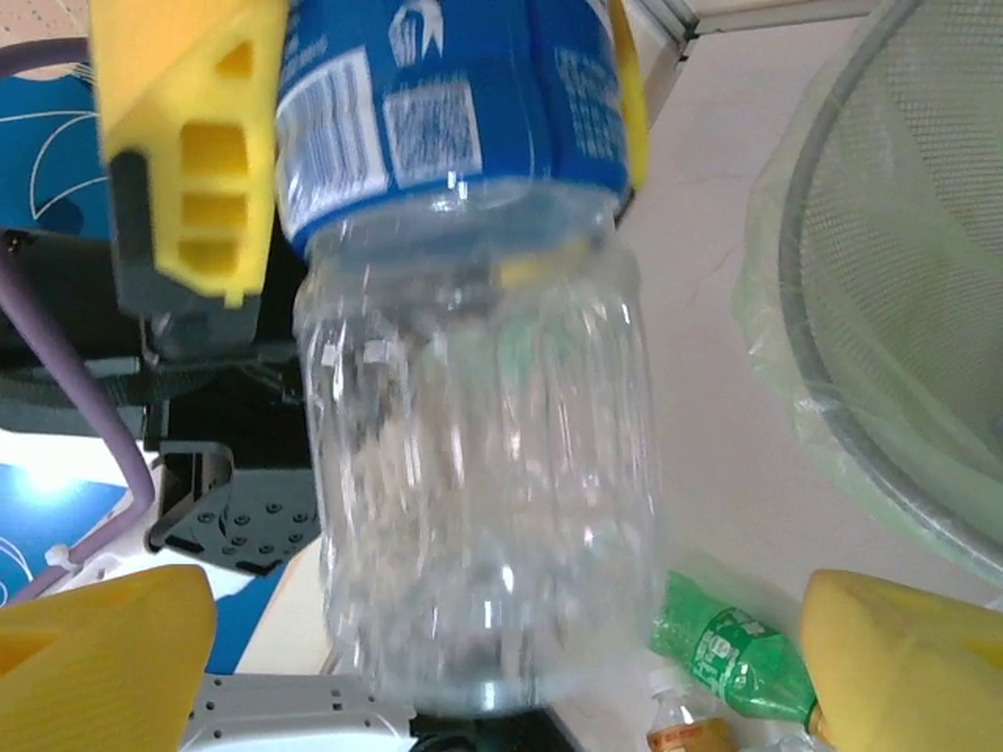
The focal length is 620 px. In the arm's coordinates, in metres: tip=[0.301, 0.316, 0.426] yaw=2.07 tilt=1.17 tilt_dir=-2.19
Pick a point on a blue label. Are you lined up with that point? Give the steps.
Blue label: pixel (409, 97)
Spot straight below the gripper: (507, 596)
Error right in the image ≈ 0.023 m (measured parallel to the ground, though from here the point appears left of the landing spot)
Error up in the image ≈ 0.056 m
Image right, in the arm's axes = (cos(yaw), sin(yaw)) = (cos(2.07), sin(2.07)) = (-0.479, 0.878)
Image up, in the arm's axes = (-sin(yaw), cos(yaw)) = (-0.878, -0.479)
Move = error right * image right + error up * image up = 0.023 * (-0.479, 0.878) + 0.056 * (-0.878, -0.479) = (-0.060, -0.007) m
Target = tip + move = (0.301, 0.316) + (-0.060, -0.007) = (0.241, 0.309) m
Length of the move = sqrt((-0.060)^2 + (-0.007)^2) = 0.060 m
Lined up (within 0.02 m)? 0.060 >= 0.02, so no
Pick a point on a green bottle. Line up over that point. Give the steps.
Green bottle: pixel (732, 654)
Spot straight below the gripper: (507, 596)
Error right in the image ≈ -0.142 m (measured parallel to the ground, though from here the point appears right of the landing spot)
Error up in the image ≈ 0.021 m (measured parallel to the ground, though from here the point appears below the landing spot)
Image right, in the arm's axes = (cos(yaw), sin(yaw)) = (cos(2.07), sin(2.07)) = (-0.479, 0.878)
Image up, in the arm's axes = (-sin(yaw), cos(yaw)) = (-0.878, -0.479)
Move = error right * image right + error up * image up = -0.142 * (-0.479, 0.878) + 0.021 * (-0.878, -0.479) = (0.050, -0.135) m
Target = tip + move = (0.301, 0.316) + (0.050, -0.135) = (0.351, 0.181) m
Length of the move = sqrt(0.050^2 + (-0.135)^2) = 0.144 m
Lined up already (within 0.02 m)? 0.144 >= 0.02, so no
